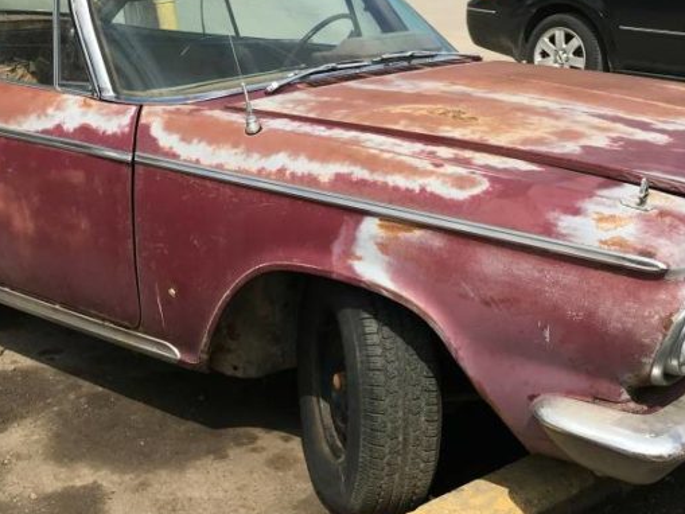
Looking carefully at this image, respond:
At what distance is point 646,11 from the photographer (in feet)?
27.7

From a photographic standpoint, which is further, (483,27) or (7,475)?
(483,27)

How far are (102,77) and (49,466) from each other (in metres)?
1.25

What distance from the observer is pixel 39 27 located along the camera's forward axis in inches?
156

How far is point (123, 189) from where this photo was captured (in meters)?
3.54

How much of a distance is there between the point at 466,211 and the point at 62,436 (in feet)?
5.85

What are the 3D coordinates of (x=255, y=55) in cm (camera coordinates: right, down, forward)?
(-29, -68, 394)

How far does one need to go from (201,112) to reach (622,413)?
1.52m

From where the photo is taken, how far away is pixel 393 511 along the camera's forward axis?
10.8 feet

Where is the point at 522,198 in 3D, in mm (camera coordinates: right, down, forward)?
(426, -140, 2833)

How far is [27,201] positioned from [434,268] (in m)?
1.56

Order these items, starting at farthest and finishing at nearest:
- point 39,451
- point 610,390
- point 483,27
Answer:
point 483,27 > point 39,451 > point 610,390

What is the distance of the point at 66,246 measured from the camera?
3.75 metres

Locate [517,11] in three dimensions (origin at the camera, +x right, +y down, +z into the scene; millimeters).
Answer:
(1356, -1912, 9240)

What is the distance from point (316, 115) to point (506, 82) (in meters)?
0.88

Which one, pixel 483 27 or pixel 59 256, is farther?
pixel 483 27

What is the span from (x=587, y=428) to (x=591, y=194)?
546 mm

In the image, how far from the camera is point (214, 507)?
11.6 feet

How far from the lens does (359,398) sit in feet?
10.2

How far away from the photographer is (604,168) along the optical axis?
2.94 meters

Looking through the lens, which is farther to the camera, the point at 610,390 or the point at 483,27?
the point at 483,27

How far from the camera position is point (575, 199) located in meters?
2.80

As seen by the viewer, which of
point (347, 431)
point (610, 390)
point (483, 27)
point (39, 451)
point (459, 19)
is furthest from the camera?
point (459, 19)
